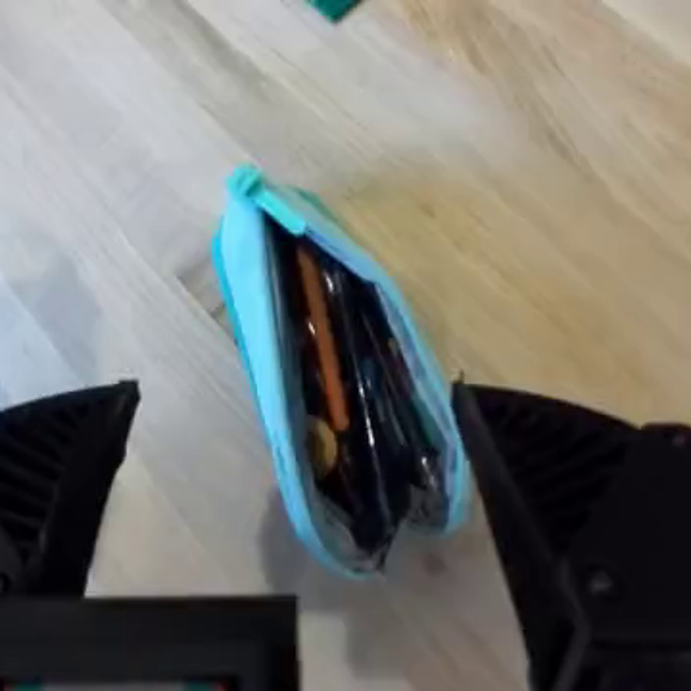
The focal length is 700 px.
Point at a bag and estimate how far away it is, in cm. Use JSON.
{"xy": [342, 367], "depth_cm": 38.7}
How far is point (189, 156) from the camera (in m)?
0.481
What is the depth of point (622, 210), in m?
0.416
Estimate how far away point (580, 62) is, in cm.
44.0
